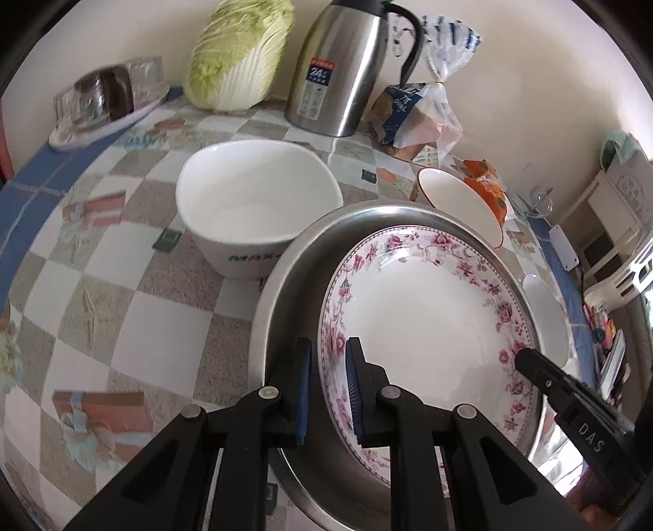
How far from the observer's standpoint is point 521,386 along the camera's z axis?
0.457 feet

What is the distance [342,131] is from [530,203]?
441 mm

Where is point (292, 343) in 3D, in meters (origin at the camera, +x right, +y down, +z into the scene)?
(-0.016, 0.030, 0.116)

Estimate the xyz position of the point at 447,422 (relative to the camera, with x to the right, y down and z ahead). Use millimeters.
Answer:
(41, 48, 67)

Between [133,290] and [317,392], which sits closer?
[317,392]

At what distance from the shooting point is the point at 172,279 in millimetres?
165

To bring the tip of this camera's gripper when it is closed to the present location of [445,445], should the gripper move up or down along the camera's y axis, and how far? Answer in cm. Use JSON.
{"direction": "down", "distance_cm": 2.0}

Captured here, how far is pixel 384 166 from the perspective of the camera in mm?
329

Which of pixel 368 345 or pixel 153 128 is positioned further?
pixel 153 128

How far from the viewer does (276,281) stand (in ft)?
0.37

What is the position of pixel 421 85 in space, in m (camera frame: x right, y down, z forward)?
(0.147, -0.297, 0.274)

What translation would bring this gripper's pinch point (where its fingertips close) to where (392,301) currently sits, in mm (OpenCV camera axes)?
(45, -21, 35)

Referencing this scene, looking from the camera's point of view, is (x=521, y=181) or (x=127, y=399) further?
(x=521, y=181)

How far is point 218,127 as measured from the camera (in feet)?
0.94

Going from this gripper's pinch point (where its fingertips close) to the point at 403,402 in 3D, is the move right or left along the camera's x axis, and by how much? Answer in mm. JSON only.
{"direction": "right", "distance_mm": 26}

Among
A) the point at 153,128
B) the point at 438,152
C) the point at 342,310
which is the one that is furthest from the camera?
the point at 438,152

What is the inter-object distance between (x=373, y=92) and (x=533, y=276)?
0.41m

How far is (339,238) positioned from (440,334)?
10.4 cm

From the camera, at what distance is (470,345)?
17.2cm

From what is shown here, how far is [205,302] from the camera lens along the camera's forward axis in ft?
0.54

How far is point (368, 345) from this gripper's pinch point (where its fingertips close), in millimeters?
30

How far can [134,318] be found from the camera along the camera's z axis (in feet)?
0.46

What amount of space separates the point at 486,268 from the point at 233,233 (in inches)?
8.53

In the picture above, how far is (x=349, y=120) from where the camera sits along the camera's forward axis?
0.33 m

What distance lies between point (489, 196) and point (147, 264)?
0.47 metres

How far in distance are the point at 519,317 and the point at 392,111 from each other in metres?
0.33

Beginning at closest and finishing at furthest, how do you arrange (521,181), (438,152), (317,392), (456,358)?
(317,392), (456,358), (438,152), (521,181)
